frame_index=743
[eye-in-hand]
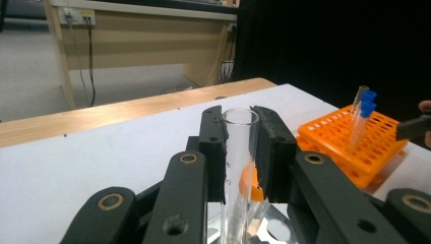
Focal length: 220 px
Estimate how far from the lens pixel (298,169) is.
71 millimetres
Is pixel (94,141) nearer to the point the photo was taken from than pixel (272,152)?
No
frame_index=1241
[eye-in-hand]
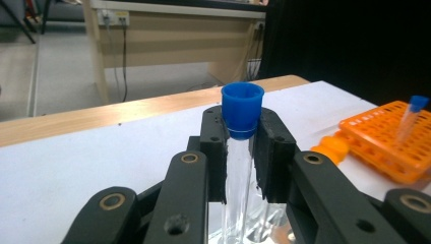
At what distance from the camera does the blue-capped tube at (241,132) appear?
97 millimetres
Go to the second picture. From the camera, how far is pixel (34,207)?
226 millimetres
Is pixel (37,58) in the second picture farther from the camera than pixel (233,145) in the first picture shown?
Yes
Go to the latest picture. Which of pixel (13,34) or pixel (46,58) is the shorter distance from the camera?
Pixel (46,58)
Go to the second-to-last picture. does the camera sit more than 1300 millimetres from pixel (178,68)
Yes
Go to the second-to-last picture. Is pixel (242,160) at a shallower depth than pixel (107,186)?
Yes
